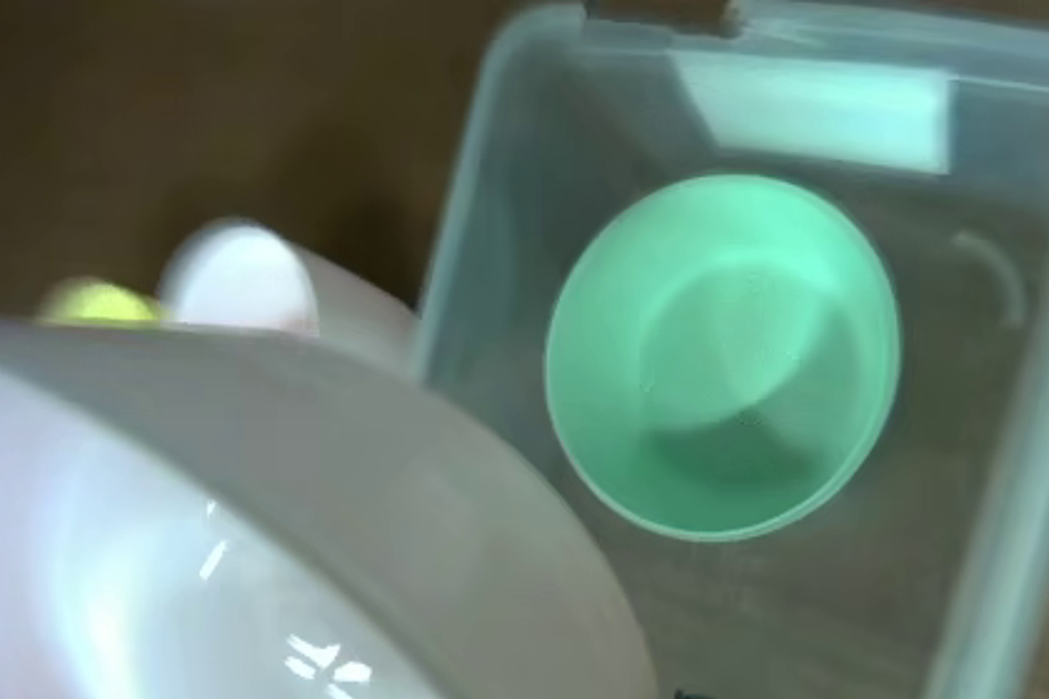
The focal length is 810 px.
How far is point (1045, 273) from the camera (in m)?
0.278
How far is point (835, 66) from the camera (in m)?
0.223
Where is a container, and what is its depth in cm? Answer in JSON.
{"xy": [980, 133], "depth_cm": 23.3}
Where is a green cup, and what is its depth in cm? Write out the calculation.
Location: (725, 323)
Opposite edges: (724, 175), (724, 537)
Size in the image = 537 - 175 = 362 px
Real size ≈ 13.0 cm
Distance from the camera = focal length · real size / size in the image = 810 · 13.0 / 362 = 29.1 cm
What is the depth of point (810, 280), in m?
0.307
